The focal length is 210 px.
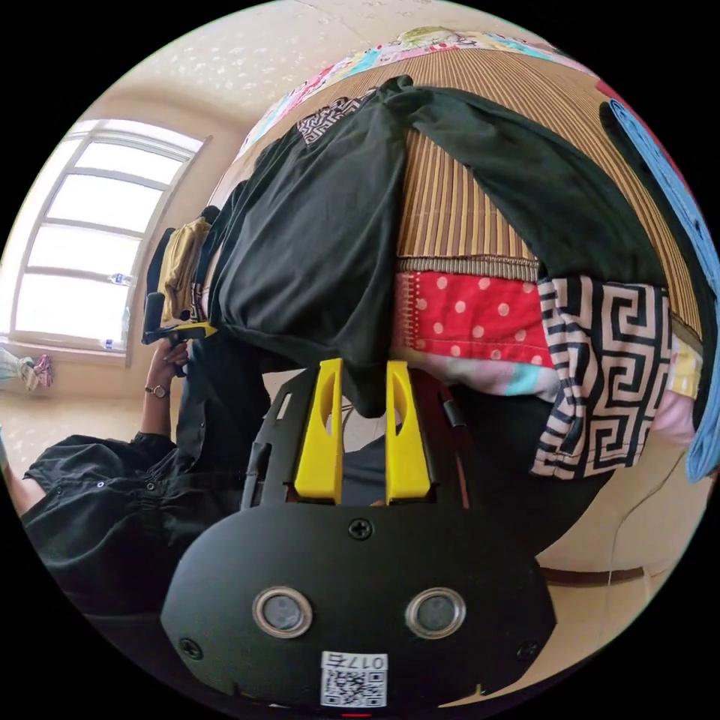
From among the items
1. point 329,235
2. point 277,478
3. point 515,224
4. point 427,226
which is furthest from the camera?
point 329,235

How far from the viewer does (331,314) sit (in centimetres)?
20.5

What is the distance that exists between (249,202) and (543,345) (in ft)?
1.656

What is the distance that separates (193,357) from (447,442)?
2.140 feet

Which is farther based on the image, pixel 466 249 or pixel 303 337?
pixel 303 337

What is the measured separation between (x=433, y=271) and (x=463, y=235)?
0.036 meters

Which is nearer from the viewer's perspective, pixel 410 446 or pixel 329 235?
pixel 410 446

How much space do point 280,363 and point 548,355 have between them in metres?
0.685

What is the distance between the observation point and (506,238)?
108 mm

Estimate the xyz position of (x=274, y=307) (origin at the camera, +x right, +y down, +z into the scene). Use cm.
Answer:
(-11.0, -7.6, 25.3)

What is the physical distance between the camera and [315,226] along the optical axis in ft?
0.679

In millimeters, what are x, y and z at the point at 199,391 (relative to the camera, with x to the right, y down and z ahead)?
(-409, 63, 442)

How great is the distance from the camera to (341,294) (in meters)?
0.190

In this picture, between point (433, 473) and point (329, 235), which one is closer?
point (433, 473)

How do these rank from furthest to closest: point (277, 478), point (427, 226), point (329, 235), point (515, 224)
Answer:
point (329, 235) → point (427, 226) → point (515, 224) → point (277, 478)

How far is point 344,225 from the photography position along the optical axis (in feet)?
0.601

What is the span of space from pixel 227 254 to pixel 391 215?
0.374 m

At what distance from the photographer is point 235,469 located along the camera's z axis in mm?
343

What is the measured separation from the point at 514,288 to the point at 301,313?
0.652ft

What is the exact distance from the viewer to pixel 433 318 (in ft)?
0.499

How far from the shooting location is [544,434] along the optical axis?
9.5cm

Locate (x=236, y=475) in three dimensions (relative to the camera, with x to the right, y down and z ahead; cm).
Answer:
(-22.3, 19.4, 31.2)

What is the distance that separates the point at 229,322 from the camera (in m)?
0.378
